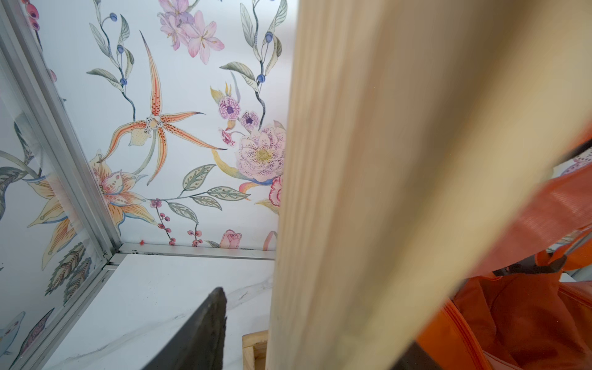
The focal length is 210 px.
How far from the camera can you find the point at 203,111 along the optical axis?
36.7 cm

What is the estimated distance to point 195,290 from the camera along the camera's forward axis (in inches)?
16.03

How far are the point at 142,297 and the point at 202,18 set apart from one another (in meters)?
0.457

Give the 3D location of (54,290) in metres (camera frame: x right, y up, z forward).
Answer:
(-0.443, -0.191, 0.384)

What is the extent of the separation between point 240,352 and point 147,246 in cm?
32.6

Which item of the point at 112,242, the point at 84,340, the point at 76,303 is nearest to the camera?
the point at 84,340

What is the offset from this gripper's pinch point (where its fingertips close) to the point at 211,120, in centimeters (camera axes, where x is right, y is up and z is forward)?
(-14.7, 15.2, 28.0)

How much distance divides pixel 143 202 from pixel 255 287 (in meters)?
0.295

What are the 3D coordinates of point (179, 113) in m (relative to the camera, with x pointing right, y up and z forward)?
(-0.200, 0.110, 0.366)

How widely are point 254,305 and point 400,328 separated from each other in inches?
12.92

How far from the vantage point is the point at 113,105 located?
1.157 feet

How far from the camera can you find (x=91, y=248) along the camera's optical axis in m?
0.447

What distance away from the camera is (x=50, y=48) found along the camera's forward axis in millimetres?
309

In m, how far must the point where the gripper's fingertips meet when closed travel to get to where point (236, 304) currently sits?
0.360

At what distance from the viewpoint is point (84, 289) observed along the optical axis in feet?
1.381

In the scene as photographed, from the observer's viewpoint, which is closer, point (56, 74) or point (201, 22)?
point (201, 22)

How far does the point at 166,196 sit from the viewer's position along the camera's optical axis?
445mm

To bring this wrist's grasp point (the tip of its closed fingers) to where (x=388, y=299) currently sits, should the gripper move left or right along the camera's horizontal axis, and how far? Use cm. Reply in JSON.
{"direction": "right", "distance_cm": 6.3}

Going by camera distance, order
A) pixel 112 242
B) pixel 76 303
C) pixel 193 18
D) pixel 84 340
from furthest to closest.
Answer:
1. pixel 112 242
2. pixel 76 303
3. pixel 84 340
4. pixel 193 18

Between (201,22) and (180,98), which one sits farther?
(180,98)

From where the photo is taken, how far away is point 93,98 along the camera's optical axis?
0.345 m

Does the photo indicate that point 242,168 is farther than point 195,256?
No

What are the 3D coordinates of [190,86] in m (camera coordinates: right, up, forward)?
(-0.171, 0.147, 0.345)

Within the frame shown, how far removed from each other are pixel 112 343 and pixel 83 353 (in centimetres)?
3.5

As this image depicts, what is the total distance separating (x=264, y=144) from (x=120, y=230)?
395 mm

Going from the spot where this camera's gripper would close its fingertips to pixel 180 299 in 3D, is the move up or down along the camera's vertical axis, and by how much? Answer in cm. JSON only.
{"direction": "down", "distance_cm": 15.9}

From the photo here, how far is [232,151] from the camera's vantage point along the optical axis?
1.333 feet
